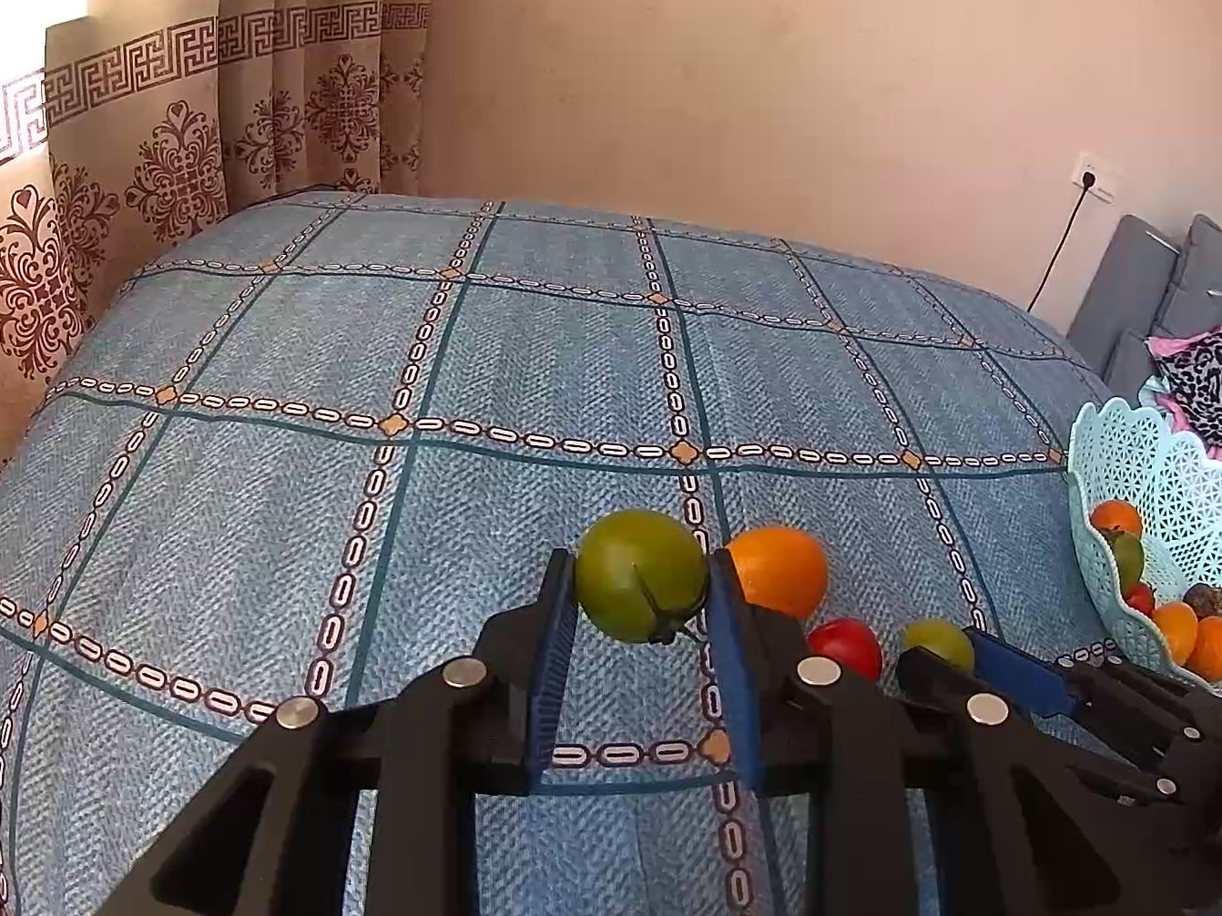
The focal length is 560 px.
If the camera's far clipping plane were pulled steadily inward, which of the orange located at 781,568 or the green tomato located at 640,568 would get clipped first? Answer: the orange
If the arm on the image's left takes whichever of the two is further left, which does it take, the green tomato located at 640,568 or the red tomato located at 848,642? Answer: the green tomato
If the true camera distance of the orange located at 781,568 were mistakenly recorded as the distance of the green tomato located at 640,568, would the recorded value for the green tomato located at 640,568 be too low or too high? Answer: too high
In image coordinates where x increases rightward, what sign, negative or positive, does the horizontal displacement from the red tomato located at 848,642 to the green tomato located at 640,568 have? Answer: negative
